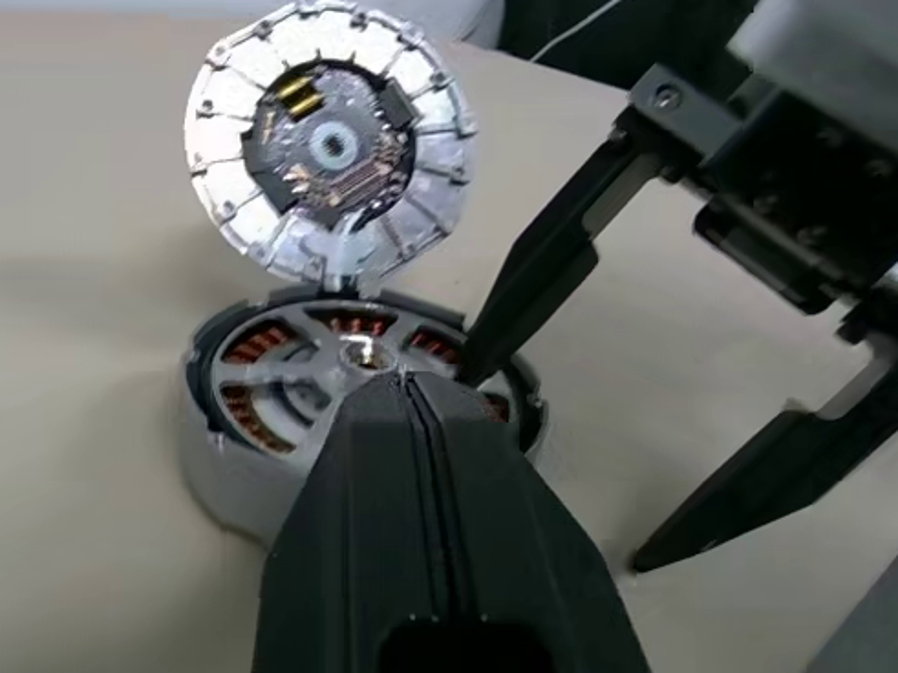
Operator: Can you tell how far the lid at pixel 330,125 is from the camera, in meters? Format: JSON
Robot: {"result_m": 0.214}
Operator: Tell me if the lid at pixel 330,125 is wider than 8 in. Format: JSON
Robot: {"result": false}
